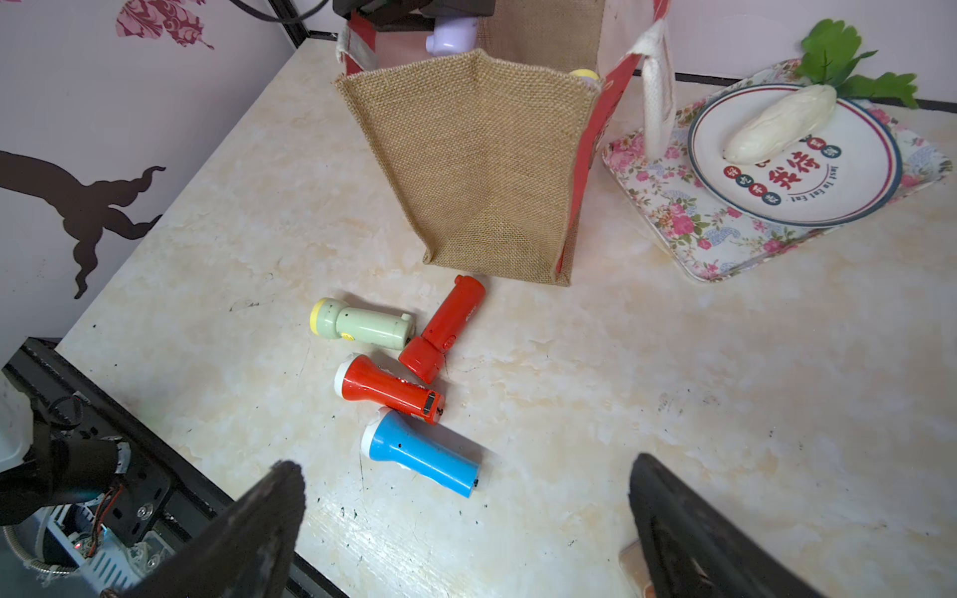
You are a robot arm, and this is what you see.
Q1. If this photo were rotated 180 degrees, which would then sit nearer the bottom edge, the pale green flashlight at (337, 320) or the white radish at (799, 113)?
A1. the white radish

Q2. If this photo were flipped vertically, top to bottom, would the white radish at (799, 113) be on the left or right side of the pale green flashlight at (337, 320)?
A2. right

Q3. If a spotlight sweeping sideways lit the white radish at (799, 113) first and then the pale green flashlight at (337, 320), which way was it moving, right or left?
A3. left

